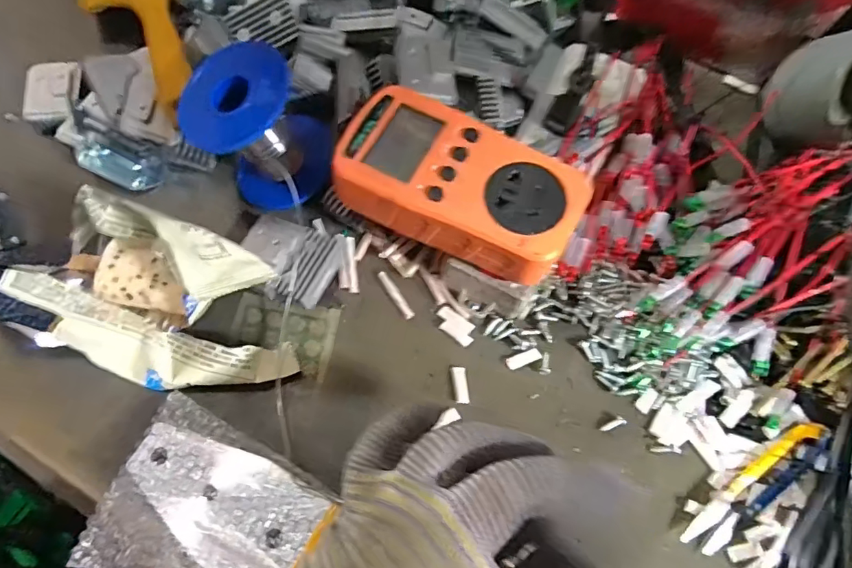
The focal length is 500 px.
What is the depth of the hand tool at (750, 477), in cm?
27.2
